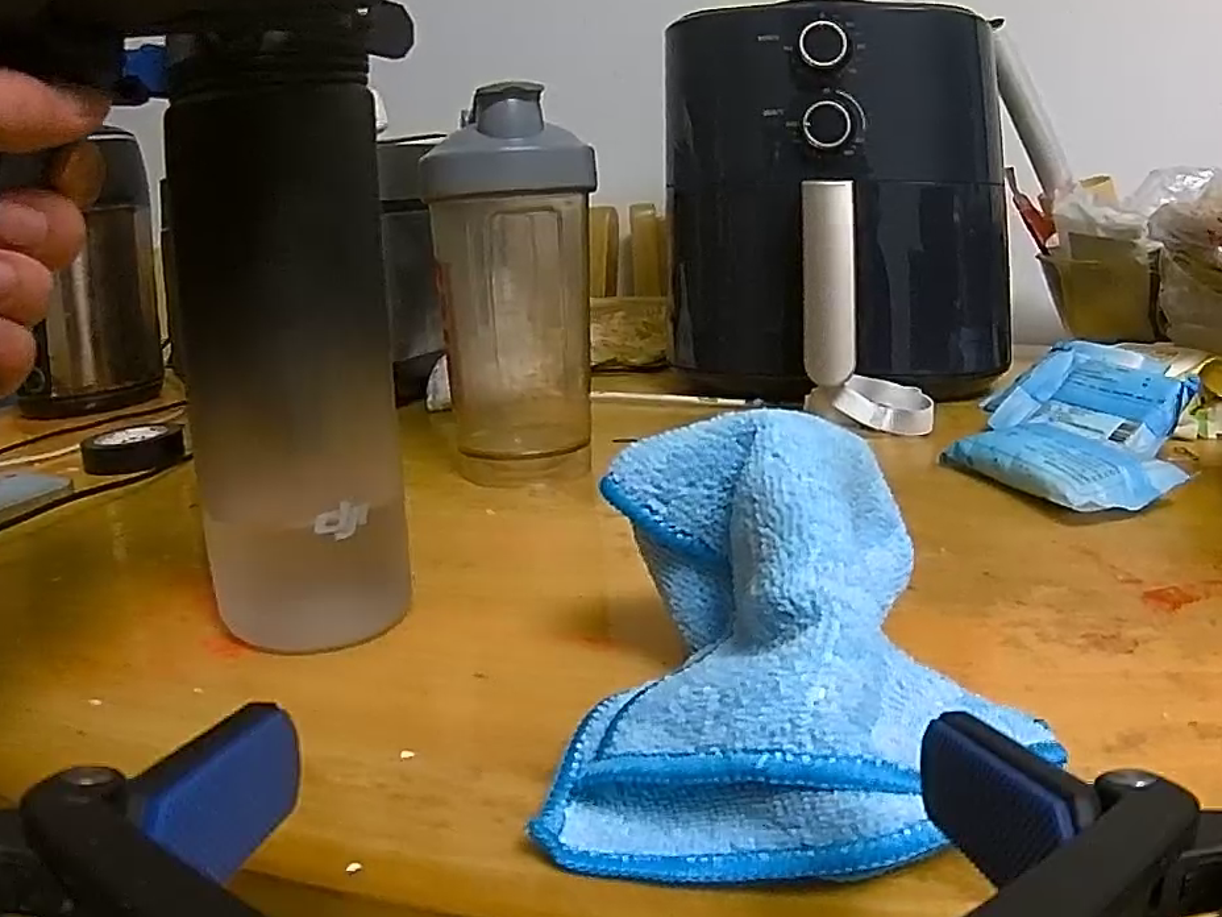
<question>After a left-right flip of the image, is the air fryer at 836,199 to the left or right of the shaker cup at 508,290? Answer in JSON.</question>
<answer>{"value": "left"}</answer>
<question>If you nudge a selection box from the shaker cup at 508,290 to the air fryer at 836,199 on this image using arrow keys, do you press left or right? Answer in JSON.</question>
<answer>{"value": "right"}</answer>
